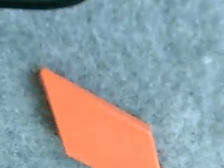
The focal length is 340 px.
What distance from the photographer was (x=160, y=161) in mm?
139

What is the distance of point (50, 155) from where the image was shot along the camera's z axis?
13.5 centimetres

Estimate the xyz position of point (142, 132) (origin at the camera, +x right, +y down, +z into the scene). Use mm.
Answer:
(11, 18, 126)

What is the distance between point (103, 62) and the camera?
127 mm

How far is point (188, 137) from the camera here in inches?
5.39

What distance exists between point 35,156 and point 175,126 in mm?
57

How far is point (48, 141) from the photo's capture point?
133mm

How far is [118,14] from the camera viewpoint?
12.3 cm

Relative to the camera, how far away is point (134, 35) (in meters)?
0.12

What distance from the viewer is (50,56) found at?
12.5 centimetres

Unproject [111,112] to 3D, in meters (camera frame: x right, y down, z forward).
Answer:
(0.000, 0.010, 0.123)

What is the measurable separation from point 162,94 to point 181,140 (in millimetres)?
21

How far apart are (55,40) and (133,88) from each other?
0.111ft

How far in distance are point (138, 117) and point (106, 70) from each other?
22 millimetres

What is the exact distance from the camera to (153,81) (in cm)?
13.0

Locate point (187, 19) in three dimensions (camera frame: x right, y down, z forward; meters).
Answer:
(0.026, -0.022, 0.125)

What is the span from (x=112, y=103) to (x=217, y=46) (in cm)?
4.3

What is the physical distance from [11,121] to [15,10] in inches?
1.64
